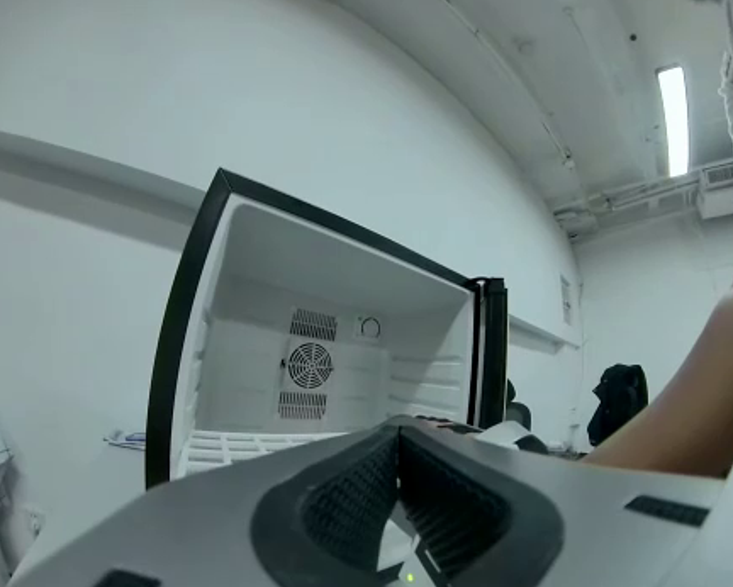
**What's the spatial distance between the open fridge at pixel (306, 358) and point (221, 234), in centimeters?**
28.7

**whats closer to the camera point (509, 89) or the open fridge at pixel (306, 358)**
open fridge at pixel (306, 358)

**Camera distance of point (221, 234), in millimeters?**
224

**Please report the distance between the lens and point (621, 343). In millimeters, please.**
2269

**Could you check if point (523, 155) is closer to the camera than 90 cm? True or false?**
false

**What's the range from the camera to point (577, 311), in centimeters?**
272.6

